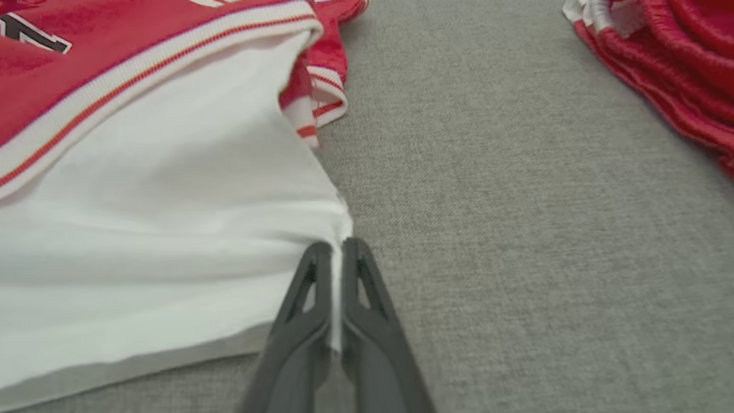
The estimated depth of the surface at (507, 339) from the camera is 116 millimeters.
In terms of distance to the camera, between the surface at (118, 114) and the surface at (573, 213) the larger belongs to the surface at (573, 213).
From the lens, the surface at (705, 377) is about 112 millimeters away.
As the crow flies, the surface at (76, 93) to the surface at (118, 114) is 17 millimeters.
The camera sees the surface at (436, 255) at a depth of 131 millimeters.
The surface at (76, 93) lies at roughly 122 millimeters from the camera.
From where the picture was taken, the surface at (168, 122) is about 114 millimeters away.
